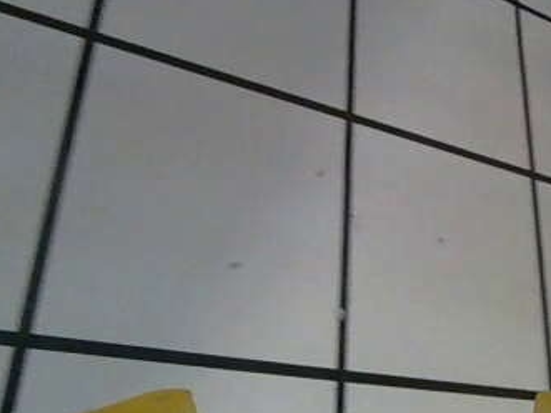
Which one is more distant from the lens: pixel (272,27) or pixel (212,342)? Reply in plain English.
Pixel (272,27) is farther.
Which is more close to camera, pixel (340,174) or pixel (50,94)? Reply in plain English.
Pixel (50,94) is nearer the lens.
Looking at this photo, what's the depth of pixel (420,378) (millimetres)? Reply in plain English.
The camera is 236mm from pixel (420,378).
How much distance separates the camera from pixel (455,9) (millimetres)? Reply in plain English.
I'd estimate 309mm.
